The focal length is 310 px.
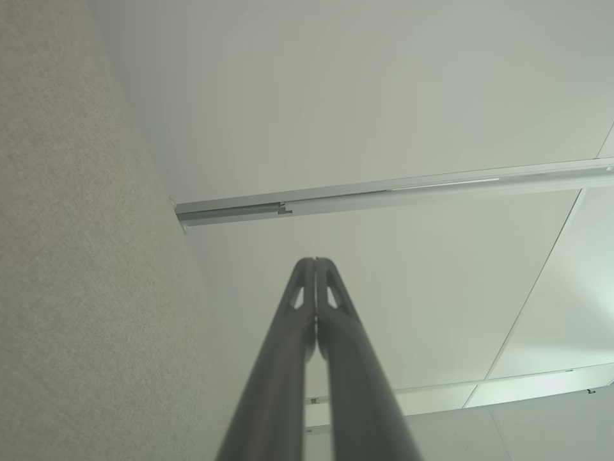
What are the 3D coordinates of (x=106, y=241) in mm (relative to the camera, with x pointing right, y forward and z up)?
(-159, 252, -8)

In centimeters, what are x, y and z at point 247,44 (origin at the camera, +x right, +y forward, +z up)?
(-10.0, 54.2, 31.3)

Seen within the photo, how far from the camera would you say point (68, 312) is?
0.20 meters

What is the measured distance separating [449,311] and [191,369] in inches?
35.25

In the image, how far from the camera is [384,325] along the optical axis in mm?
1046

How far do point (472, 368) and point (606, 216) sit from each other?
0.76 meters

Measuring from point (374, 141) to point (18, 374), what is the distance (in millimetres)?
642

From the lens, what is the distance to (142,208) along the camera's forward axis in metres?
0.32

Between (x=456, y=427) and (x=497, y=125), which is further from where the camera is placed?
(x=456, y=427)

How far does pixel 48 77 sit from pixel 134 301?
17.9cm

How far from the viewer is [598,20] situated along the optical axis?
524mm

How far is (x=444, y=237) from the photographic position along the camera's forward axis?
33.07 inches

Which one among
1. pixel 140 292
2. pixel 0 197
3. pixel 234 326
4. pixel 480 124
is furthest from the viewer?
pixel 234 326

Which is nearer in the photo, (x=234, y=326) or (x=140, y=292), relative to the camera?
(x=140, y=292)

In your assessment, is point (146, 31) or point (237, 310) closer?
point (146, 31)

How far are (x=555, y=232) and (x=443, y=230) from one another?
330 mm

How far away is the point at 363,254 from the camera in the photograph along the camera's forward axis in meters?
0.86

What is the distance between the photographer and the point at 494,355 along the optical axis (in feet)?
3.92

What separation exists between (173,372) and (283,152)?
1.550ft

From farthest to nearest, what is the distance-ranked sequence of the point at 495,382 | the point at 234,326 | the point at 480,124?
the point at 495,382 > the point at 234,326 > the point at 480,124

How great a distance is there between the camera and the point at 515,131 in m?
0.66

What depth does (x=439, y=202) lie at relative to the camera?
777mm

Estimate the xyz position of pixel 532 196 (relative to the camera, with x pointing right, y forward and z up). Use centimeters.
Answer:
(56.9, 77.2, 8.7)
